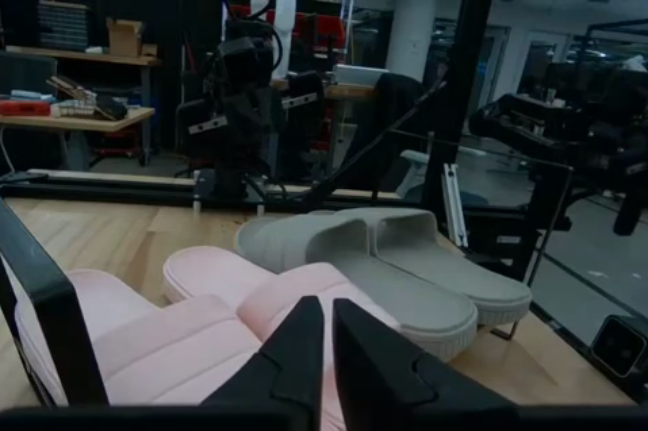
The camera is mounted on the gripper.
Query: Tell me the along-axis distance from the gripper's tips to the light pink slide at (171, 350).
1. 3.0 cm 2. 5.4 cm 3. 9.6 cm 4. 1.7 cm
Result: 3
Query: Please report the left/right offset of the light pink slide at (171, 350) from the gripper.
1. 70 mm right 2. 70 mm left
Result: 2
